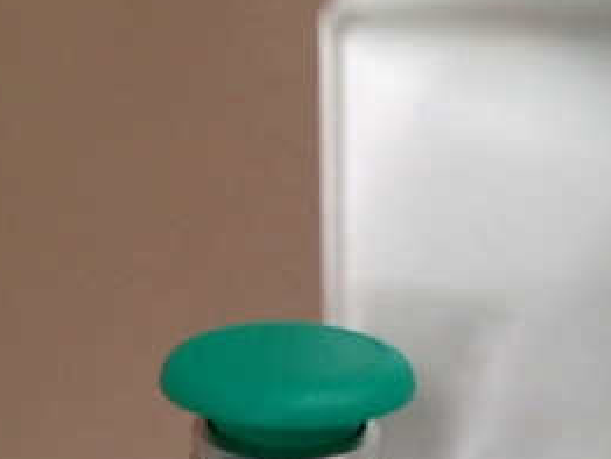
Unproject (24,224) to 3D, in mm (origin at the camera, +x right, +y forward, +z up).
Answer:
(-92, 301, 1)

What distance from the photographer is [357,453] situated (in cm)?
13.6

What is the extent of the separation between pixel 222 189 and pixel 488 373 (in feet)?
0.317

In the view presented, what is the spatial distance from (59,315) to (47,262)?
0.060 feet

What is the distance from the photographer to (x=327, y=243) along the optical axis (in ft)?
0.862

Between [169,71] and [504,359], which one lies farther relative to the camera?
[169,71]

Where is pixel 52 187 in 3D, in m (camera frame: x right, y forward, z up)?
(-0.081, 0.295, 0.013)

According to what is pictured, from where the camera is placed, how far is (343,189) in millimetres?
259

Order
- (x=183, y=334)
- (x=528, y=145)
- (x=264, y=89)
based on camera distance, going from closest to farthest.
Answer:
(x=528, y=145) → (x=264, y=89) → (x=183, y=334)

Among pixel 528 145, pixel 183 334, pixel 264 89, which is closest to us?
pixel 528 145

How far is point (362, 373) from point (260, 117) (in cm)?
14.5

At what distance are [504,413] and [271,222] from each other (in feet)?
0.292

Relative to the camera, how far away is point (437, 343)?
25.4 cm

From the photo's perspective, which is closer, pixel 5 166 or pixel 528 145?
pixel 528 145

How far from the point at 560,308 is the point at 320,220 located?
75mm

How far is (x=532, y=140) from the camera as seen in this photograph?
0.239m

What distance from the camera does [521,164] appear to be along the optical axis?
0.790 feet

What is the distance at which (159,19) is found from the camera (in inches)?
10.80

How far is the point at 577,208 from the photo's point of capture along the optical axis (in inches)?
9.33

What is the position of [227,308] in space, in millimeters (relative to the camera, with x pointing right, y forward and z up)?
(-24, 285, -25)

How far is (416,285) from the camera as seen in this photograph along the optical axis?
0.834 feet

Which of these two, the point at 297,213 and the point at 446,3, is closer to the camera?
the point at 446,3

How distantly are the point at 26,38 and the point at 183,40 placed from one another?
0.170ft
